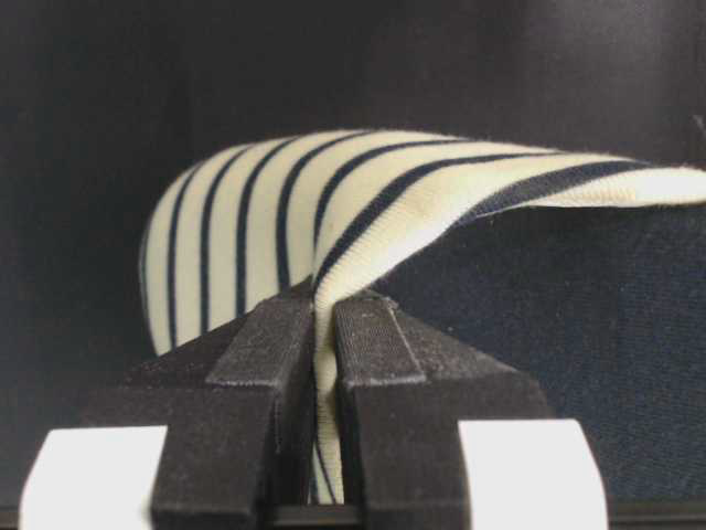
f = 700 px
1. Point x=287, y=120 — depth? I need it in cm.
Depth: 23.8cm.
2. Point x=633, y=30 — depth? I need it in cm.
Depth: 22.4cm.
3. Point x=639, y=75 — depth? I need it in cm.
Depth: 22.6cm.
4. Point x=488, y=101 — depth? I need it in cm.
Depth: 23.2cm.
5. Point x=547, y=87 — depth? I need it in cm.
Depth: 22.9cm.
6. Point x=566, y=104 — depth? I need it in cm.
Depth: 22.9cm.
